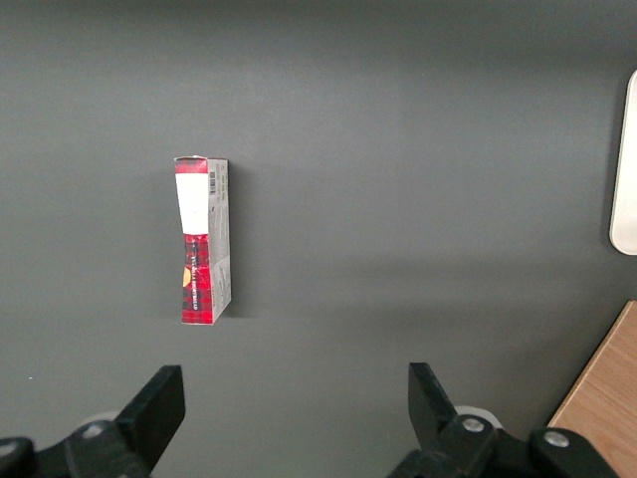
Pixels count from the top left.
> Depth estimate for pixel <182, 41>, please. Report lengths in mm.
503 mm
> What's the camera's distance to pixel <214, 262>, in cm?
48.2 cm
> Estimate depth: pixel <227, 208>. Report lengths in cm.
52.8 cm
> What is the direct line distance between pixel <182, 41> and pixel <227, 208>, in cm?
22.5 cm
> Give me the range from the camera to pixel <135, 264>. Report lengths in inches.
22.0 in
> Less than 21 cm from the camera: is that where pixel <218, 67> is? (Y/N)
N
